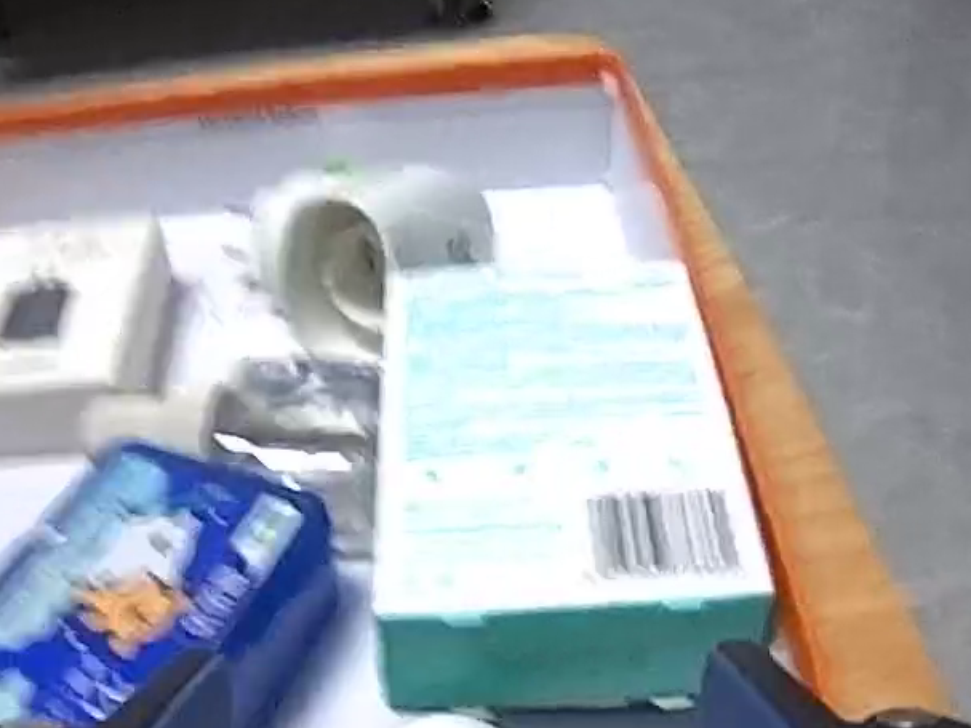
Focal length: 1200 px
Edge to edge, the teal carton spans 2.8 inches.
Of the two, the blue tin and the white charger box, the one nearest the camera is the blue tin.
The distance from the camera to the white socket adapter is 11.9 inches.
Between the white socket adapter at column 367, row 244 and the white charger box at column 47, row 340, the distance is 3.5 inches.
